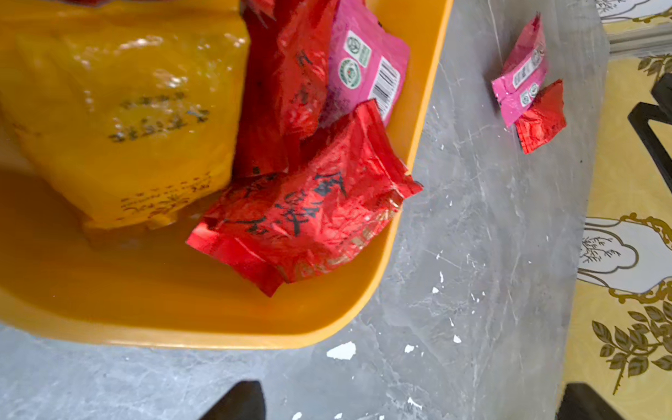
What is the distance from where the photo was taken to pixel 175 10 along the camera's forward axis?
0.105 m

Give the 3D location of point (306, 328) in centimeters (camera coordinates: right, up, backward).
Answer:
(-1.1, -5.0, -17.4)

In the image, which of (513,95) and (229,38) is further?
(513,95)

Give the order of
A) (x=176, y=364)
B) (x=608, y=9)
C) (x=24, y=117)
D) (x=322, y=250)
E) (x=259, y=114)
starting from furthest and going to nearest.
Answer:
(x=608, y=9) → (x=176, y=364) → (x=322, y=250) → (x=259, y=114) → (x=24, y=117)

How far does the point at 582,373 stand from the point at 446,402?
0.466m

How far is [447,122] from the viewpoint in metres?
0.332

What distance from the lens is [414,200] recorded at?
0.310 m

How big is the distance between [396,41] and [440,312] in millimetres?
240

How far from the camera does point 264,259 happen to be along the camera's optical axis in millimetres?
197

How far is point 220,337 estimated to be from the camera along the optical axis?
5.80 inches

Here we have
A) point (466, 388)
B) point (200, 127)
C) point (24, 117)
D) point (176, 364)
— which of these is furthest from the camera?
point (466, 388)

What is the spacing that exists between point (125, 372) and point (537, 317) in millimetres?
511

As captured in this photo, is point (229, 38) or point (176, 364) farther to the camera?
point (176, 364)

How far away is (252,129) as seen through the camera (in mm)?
161

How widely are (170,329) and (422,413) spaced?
287 mm

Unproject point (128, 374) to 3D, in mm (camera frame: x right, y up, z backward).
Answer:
(-92, -70, -194)

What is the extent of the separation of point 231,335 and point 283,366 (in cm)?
10.6

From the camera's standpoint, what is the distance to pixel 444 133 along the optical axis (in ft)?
1.078

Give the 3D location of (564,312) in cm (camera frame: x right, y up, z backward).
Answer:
(40.2, -16.9, -59.2)

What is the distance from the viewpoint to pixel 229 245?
18.4cm

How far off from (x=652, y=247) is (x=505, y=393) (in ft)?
1.384

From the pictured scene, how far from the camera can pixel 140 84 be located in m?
0.108

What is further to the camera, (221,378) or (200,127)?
(221,378)
